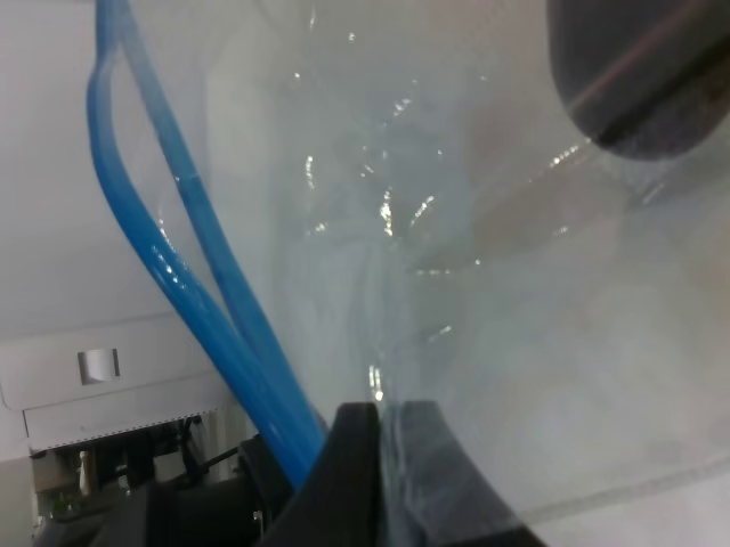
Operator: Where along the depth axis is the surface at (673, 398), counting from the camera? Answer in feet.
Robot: I'd estimate 0.8 feet.
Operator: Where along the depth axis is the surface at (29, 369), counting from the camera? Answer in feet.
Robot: I'd estimate 5.8 feet.
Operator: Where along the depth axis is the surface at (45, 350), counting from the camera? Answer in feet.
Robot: I'd estimate 5.8 feet.
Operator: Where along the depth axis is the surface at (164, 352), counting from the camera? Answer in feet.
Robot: I'd estimate 6.1 feet.
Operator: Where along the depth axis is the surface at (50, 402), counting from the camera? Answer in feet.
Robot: I'd estimate 6.0 feet.
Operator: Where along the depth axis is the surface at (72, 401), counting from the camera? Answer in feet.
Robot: I'd estimate 6.0 feet.
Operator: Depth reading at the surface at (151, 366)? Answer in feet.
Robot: Estimated at 6.1 feet.
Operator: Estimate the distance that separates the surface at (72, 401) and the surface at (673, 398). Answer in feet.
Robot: Best guess: 6.0 feet.
